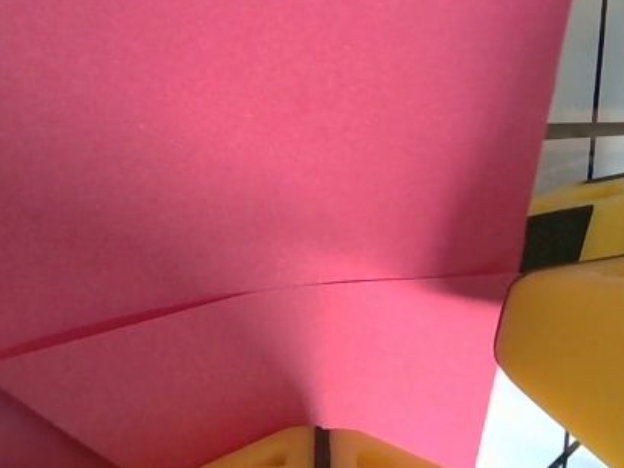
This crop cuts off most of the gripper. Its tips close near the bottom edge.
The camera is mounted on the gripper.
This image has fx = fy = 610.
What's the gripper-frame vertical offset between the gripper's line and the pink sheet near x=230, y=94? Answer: up by 5.5cm
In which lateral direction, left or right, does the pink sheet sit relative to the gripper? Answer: left
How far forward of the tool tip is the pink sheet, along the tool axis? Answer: about 0.7cm
